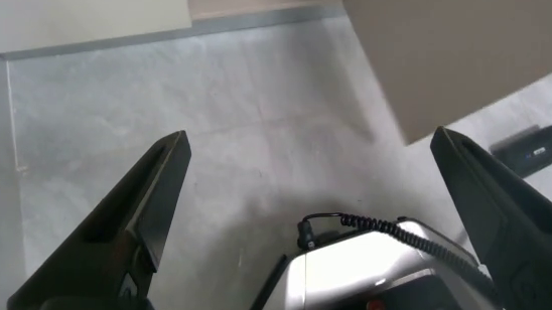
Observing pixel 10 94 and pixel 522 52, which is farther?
pixel 10 94

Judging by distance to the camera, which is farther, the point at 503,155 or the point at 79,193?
the point at 503,155

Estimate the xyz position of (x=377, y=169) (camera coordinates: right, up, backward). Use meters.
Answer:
(0.261, -0.037, -0.842)

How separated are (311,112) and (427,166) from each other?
34.7 centimetres

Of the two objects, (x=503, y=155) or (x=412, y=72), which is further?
(x=503, y=155)

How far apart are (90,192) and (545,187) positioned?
118.1 centimetres

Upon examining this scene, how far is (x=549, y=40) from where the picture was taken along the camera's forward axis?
1.385ft

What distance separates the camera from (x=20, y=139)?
710mm

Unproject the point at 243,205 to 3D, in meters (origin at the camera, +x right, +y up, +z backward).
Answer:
(-0.075, -0.118, -0.773)

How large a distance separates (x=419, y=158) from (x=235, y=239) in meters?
0.52

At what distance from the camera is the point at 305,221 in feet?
1.89

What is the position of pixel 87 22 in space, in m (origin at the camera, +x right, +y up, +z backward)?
(-0.305, 0.214, -0.543)

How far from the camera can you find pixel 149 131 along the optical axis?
759 millimetres

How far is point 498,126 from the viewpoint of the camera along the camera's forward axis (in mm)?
933

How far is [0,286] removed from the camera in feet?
2.04

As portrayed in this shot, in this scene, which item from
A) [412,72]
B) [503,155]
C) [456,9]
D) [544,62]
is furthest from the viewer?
[503,155]

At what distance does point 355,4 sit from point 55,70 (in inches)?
27.75

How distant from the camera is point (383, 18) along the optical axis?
2.384 ft

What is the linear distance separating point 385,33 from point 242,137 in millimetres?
405

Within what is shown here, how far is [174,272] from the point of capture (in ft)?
2.38

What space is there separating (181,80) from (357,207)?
52.1 centimetres

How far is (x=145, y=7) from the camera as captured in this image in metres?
0.54

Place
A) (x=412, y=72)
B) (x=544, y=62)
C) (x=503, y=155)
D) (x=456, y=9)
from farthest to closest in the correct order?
(x=503, y=155) → (x=412, y=72) → (x=456, y=9) → (x=544, y=62)
